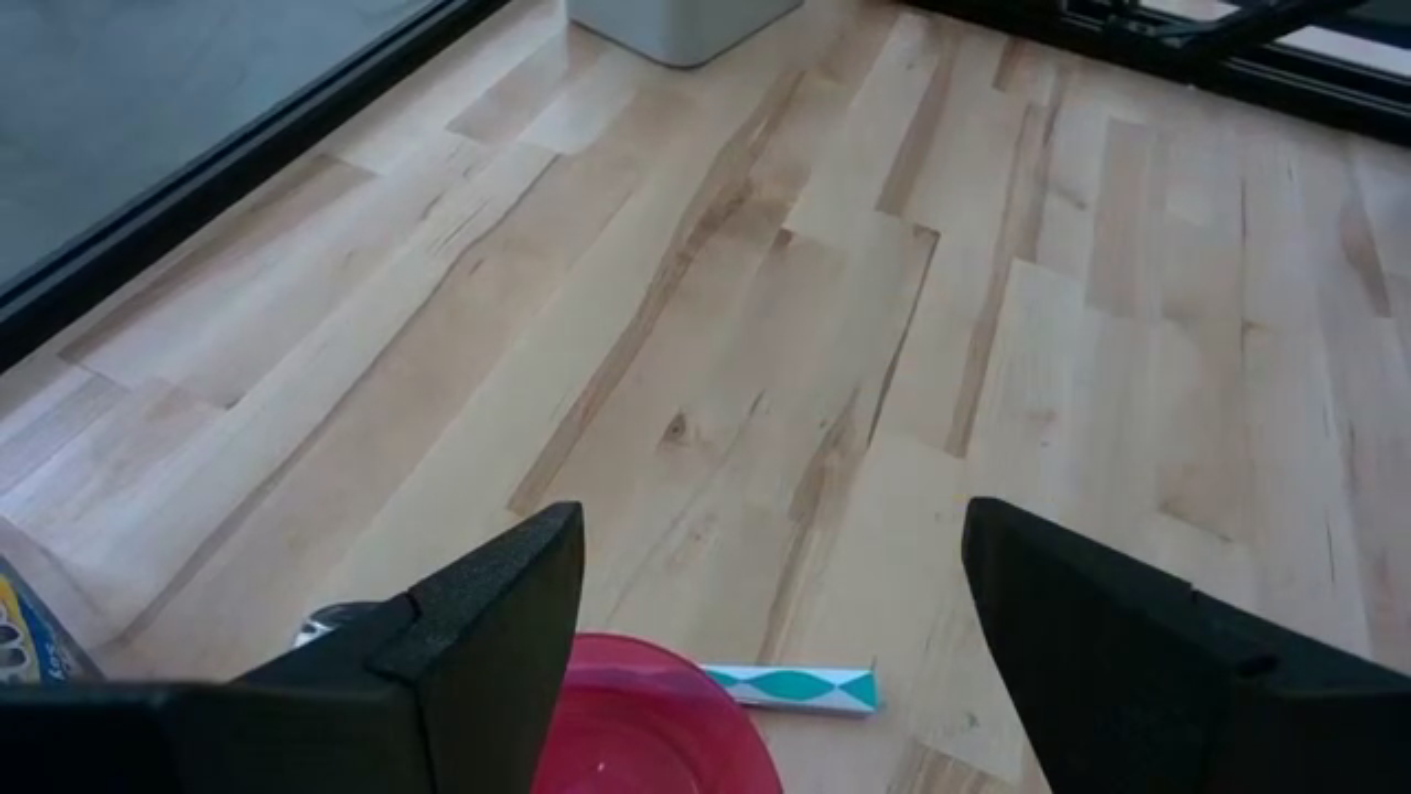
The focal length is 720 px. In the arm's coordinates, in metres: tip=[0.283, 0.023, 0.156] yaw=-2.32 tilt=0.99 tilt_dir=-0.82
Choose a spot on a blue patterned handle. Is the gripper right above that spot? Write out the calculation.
Blue patterned handle: at (788, 689)
Going straight down, the gripper lands at: (699, 741)
Gap right in the image ≈ 0.032 m
Gap up in the image ≈ 0.019 m
Image right, in the arm's axes = (cos(yaw), sin(yaw)) = (cos(-2.32), sin(-2.32)) = (-0.681, -0.732)
Image up, in the arm's axes = (-sin(yaw), cos(yaw)) = (0.732, -0.681)
Move = gap right · image right + gap up · image up = 0.032 · (-0.681, -0.732) + 0.019 · (0.732, -0.681) = (-0.008, -0.036) m
New position = tip + move = (0.283, 0.023) + (-0.008, -0.036) = (0.275, -0.013) m
Distance to move = √((-0.008)² + (-0.036)²) = 0.037 m
Lined up (within 0.02 m)? 0.037 ≥ 0.02, so no
